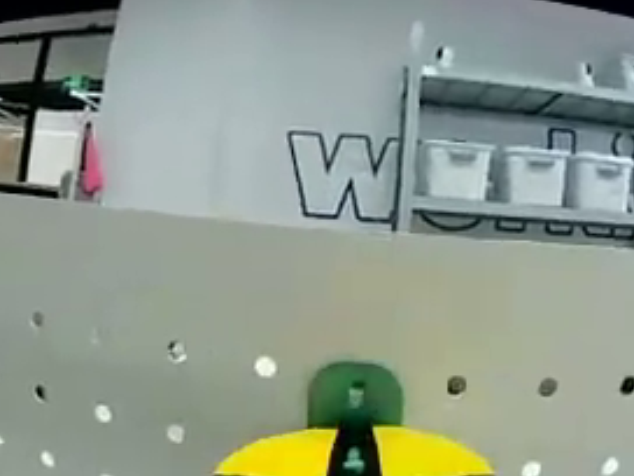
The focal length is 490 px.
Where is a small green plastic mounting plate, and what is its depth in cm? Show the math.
Position in the image: (350, 390)
Edge pixels: (308, 395), (402, 395)
Apparent span = 402 - 308 = 94 px
Real span: about 2.4 cm
Depth = focal length * real span / apparent span = 490 * 2.4 / 94 = 12.5 cm
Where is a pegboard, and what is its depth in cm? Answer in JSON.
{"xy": [33, 374], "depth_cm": 12.8}
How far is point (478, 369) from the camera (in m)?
0.117
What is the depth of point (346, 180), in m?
2.613
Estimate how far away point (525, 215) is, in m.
2.029
